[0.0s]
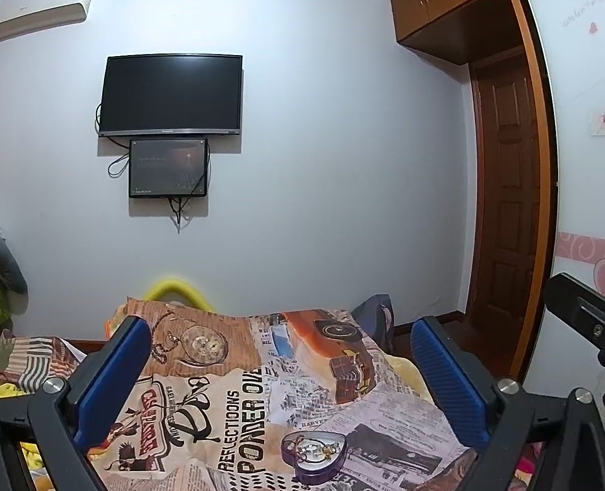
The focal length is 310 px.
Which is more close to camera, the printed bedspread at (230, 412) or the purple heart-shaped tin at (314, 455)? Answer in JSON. {"result": "purple heart-shaped tin"}
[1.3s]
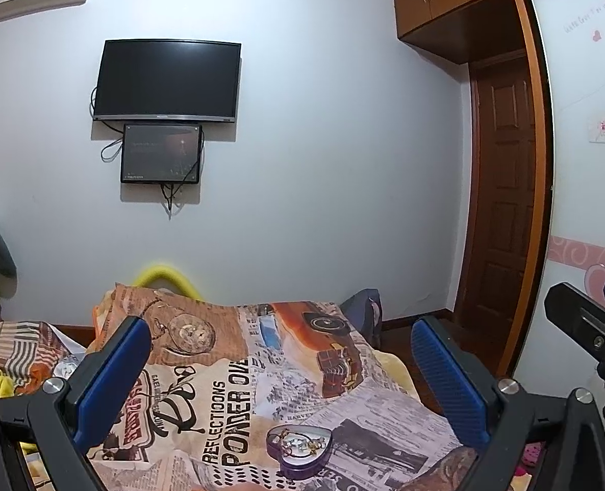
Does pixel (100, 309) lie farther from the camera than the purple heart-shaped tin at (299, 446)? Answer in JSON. {"result": true}
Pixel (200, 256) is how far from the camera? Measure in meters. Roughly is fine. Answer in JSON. {"result_m": 1.6}
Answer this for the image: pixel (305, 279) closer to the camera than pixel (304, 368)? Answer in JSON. {"result": false}
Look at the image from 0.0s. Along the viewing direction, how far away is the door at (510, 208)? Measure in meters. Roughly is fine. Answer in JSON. {"result_m": 1.8}
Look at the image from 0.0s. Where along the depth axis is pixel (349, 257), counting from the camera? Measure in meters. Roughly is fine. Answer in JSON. {"result_m": 1.9}
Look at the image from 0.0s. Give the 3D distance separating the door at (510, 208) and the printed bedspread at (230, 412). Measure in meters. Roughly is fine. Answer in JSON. {"result_m": 2.1}
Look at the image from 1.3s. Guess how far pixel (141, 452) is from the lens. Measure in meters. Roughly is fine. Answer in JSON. {"result_m": 0.3}
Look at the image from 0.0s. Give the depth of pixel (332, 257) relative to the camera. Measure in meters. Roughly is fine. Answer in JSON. {"result_m": 1.8}
